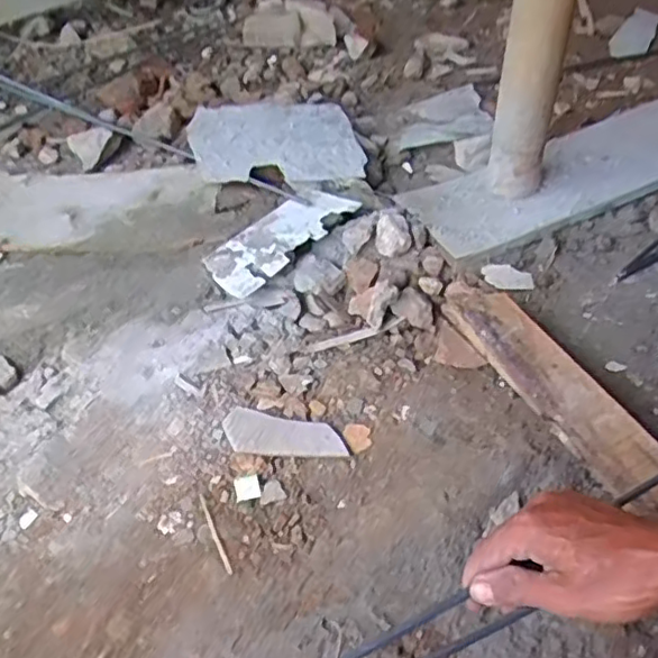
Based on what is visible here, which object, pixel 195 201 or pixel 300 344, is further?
pixel 195 201

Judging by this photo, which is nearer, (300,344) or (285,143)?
(300,344)

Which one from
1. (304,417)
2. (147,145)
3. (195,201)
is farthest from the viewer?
(147,145)

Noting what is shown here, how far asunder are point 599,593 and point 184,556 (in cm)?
35.1

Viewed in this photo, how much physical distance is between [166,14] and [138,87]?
0.929ft

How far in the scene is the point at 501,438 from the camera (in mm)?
683

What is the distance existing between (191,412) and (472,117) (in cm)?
63.1

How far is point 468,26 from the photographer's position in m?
1.239

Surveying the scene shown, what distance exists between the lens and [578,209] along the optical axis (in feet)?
3.028

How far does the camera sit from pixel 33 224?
0.898 metres

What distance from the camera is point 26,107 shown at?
1.096 m

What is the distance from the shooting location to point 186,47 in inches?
48.55

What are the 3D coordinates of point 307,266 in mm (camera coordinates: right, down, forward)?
(-27, -76, 829)

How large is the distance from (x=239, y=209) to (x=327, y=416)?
13.74 inches

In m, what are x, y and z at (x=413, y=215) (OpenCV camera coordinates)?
(0.111, -0.149, 0.890)

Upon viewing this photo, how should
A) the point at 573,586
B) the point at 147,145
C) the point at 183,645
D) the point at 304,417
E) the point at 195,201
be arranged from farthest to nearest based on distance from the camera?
the point at 147,145 > the point at 195,201 > the point at 304,417 > the point at 183,645 > the point at 573,586

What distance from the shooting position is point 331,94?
3.720 ft

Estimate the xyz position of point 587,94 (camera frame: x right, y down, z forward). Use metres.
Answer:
(0.428, -0.387, 1.125)

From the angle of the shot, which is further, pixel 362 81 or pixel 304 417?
pixel 362 81

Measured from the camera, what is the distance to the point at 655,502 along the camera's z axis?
0.574m

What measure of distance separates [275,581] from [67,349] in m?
0.353

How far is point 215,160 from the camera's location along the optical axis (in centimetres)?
94.2

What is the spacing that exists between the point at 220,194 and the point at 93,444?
0.392 metres
